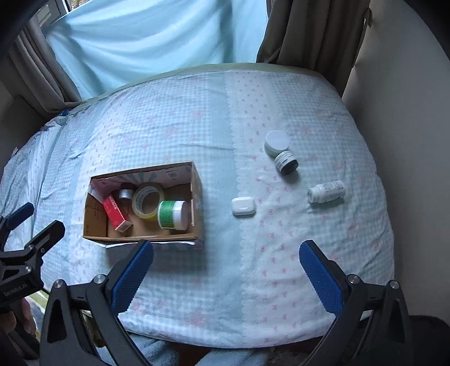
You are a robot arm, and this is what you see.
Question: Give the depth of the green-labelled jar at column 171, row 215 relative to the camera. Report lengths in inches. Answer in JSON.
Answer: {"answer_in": 13.8}

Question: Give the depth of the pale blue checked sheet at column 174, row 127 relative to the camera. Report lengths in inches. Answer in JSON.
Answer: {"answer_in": 20.1}

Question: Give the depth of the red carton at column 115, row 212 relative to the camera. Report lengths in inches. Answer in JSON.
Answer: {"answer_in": 15.1}

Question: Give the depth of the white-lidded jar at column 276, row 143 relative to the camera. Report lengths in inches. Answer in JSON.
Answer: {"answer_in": 16.9}

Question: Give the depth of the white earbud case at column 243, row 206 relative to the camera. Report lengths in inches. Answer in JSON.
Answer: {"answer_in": 16.0}

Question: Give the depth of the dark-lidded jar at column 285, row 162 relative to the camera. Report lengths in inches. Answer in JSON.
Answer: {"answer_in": 15.7}

